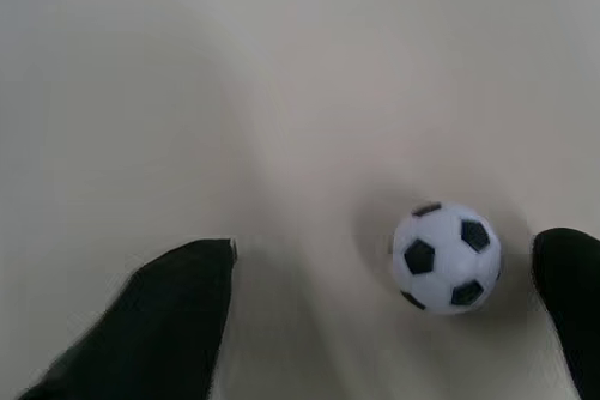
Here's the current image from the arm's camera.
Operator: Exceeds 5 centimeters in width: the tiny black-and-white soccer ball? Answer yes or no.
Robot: no
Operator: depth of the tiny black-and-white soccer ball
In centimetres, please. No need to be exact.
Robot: 9 centimeters
